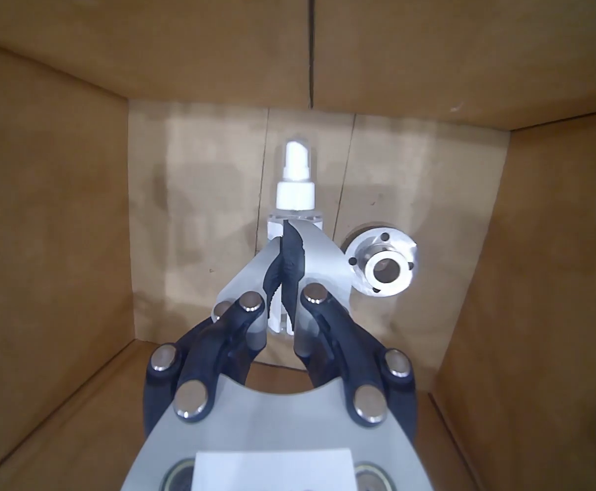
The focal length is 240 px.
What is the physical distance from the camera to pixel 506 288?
15.4 cm

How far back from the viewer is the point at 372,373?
65 mm

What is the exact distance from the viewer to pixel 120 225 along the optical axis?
185 millimetres

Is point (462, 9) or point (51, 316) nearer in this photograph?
point (462, 9)

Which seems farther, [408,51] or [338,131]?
[338,131]

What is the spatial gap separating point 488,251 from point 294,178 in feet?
0.51

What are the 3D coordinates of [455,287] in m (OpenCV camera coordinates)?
(0.128, 0.034, 0.194)

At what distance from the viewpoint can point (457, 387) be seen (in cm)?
18.7

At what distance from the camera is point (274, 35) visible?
85 millimetres

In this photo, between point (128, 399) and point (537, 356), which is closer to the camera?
point (537, 356)

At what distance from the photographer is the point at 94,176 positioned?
0.15 meters

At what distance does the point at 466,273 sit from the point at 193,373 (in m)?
0.21

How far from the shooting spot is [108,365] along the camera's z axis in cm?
18.9

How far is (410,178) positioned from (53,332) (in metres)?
0.27

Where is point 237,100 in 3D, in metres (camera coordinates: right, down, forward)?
(-0.042, -0.101, 0.156)

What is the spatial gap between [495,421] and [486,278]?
0.09 m

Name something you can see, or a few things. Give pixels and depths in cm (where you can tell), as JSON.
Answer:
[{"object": "clear spray bottle", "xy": [297, 194]}, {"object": "silver flange", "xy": [400, 250], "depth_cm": 17.4}, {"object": "brown cardboard box", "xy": [52, 184], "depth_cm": 12.6}]

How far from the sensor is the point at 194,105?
6.58 inches
